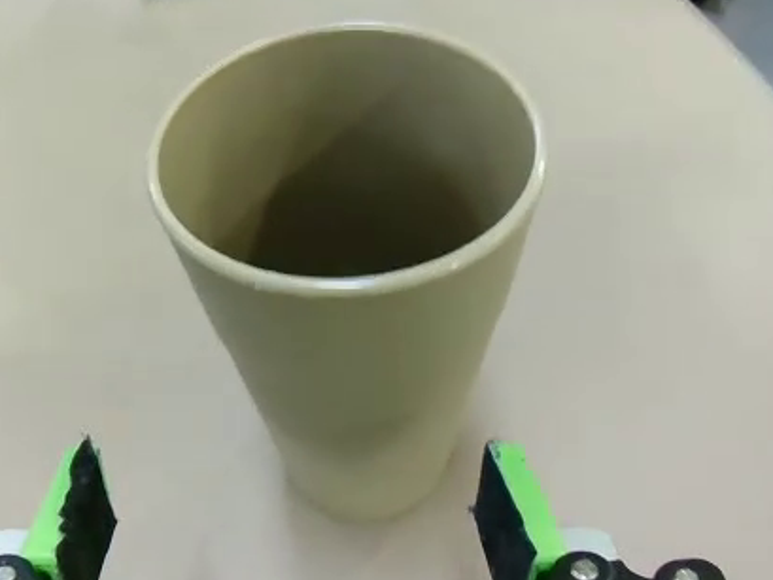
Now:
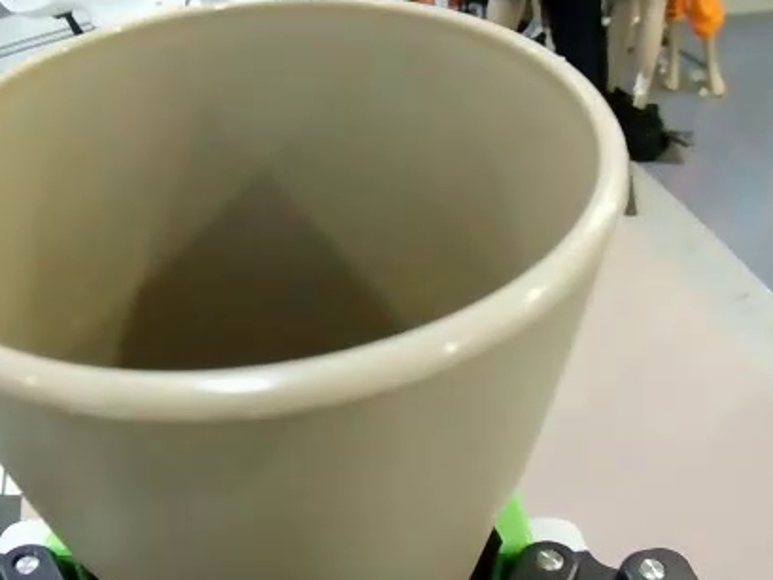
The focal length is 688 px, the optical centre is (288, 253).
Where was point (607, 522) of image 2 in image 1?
[600, 286]
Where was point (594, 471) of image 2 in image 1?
[586, 218]
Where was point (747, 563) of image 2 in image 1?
out of view
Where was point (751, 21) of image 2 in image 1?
out of view
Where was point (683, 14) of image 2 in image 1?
out of view
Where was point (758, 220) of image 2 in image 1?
out of view
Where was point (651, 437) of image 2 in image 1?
[667, 189]
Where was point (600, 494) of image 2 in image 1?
[592, 247]
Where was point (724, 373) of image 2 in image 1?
[766, 135]
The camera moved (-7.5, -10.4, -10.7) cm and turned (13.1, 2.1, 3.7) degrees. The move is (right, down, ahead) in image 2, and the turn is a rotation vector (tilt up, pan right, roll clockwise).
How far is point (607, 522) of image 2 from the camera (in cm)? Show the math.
In image 1: (600, 286)
Lens distortion: too large to triangulate
Depth ≈ 39.6 cm
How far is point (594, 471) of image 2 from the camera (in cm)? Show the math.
In image 1: (586, 218)
Lens distortion: too large to triangulate
Depth ≈ 42.9 cm
